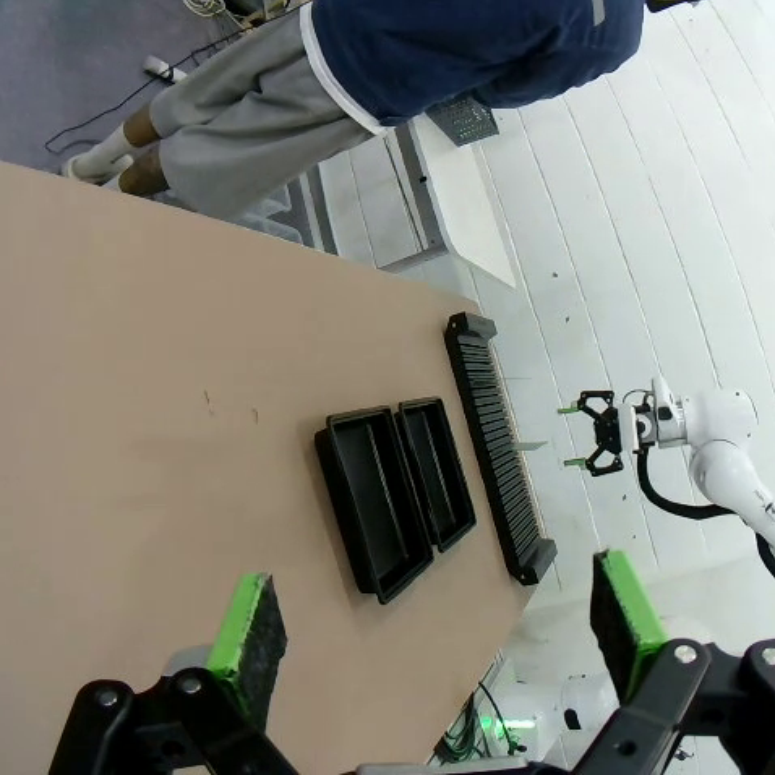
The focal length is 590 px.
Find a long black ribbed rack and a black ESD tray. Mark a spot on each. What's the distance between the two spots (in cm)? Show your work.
Long black ribbed rack: pixel (527, 552), depth: about 100.8 cm
Black ESD tray: pixel (359, 446), depth: about 63.5 cm
Offset in the image plane: about 32.5 cm
Depth offset = 100.8 - 63.5 = 37.3 cm
Straight-line distance = sqrt(offset in the image plane^2 + depth offset^2) = sqrt(32.5^2 + 37.3^2) = 49.5 cm
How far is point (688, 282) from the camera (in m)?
1.898
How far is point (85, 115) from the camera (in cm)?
133.4
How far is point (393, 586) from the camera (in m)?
0.575
